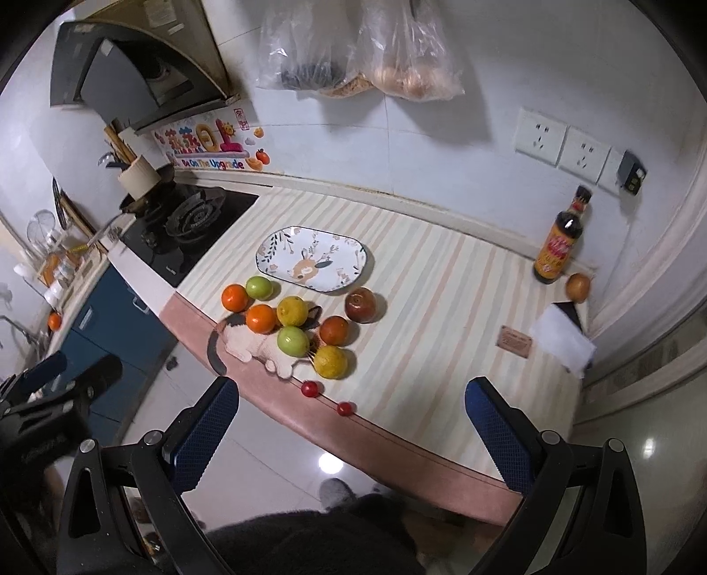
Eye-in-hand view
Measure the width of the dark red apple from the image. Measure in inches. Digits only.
2.4
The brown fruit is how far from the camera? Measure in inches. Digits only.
17.4
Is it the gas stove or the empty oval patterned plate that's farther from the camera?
gas stove
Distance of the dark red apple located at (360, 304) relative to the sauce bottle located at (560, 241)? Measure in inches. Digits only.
16.4
